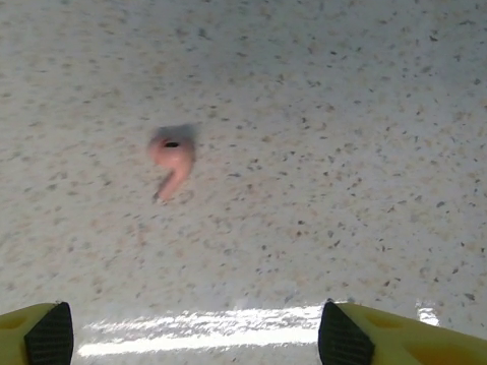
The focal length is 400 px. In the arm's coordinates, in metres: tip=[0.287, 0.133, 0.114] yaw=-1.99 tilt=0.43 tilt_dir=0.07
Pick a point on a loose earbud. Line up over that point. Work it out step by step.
Loose earbud: at (170, 163)
Spot straight below the gripper: (237, 229)
Error right in the picture ≈ -0.029 m
Error up in the picture ≈ 0.034 m
Picture right, in the arm's axes = (cos(yaw), sin(yaw)) = (cos(-1.99), sin(-1.99)) = (-0.407, -0.913)
Picture up, in the arm's axes = (-sin(yaw), cos(yaw)) = (0.913, -0.407)
Move = error right × picture right + error up × picture up = -0.029 × (-0.407, -0.913) + 0.034 × (0.913, -0.407) = (0.043, 0.013) m
Target = tip + move = (0.287, 0.133) + (0.043, 0.013) = (0.330, 0.146) m
Length of the move = √(0.043² + 0.013²) = 0.045 m
Lined up before the move (within 0.02 m)? 0.045 ≥ 0.02, so no
